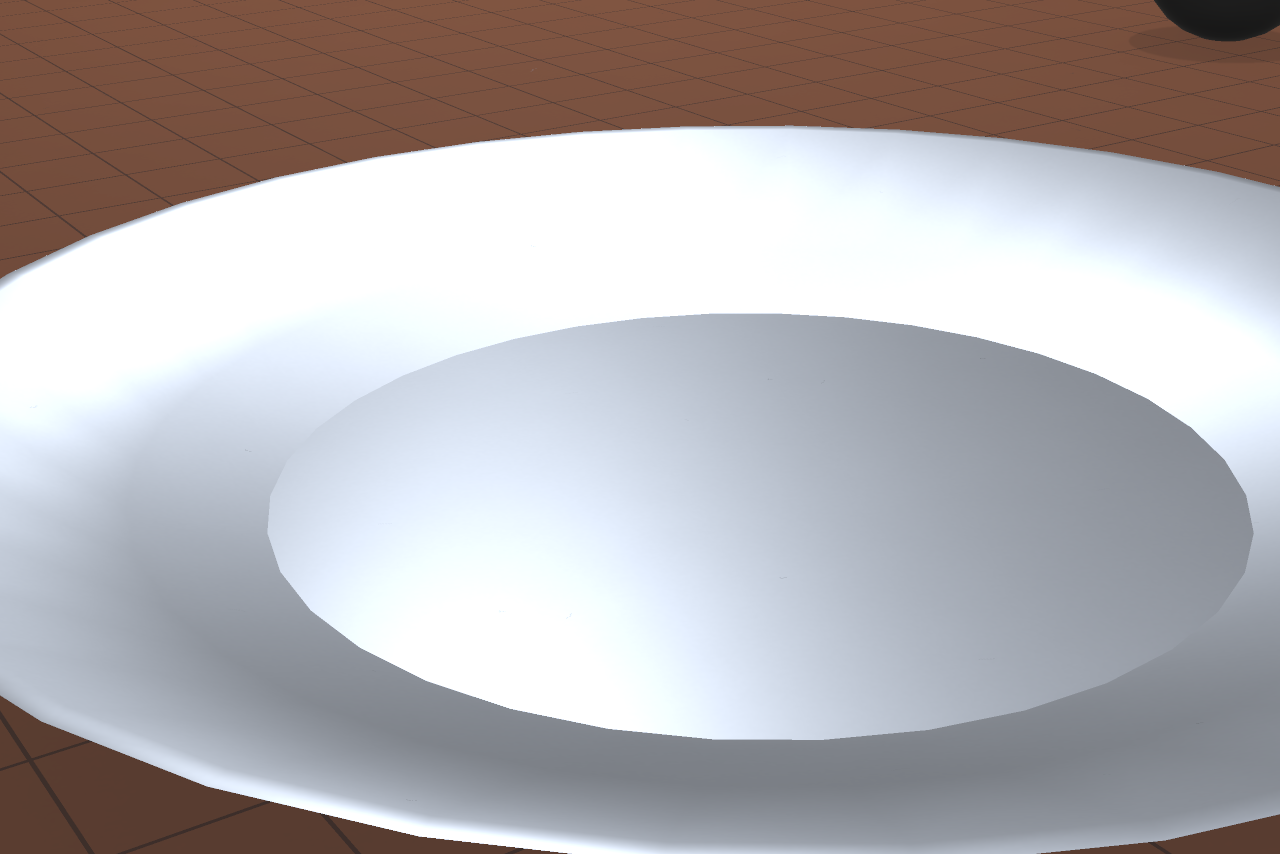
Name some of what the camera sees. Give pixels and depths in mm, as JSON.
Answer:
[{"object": "plate", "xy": [668, 493], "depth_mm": 264}]

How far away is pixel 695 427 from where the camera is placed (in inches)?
11.22

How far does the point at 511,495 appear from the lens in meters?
0.26

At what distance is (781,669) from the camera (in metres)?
0.22

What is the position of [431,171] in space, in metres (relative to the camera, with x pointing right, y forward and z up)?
(-0.038, 0.350, 0.047)

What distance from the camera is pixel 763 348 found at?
31.5 centimetres

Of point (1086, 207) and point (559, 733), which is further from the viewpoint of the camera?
point (1086, 207)

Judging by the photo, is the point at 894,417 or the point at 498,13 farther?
the point at 498,13

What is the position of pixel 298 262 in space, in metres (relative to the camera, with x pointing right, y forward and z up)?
(-0.058, 0.322, 0.028)

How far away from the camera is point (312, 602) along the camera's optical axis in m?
0.24

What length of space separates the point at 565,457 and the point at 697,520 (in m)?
0.03

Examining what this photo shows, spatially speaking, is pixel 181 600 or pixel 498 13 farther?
pixel 498 13

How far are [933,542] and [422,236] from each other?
12.7 cm

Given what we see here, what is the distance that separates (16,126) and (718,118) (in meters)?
0.18

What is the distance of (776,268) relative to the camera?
1.115 feet

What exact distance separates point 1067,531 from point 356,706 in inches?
3.95

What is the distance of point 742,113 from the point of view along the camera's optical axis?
18.77 inches

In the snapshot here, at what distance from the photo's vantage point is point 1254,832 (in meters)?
0.20
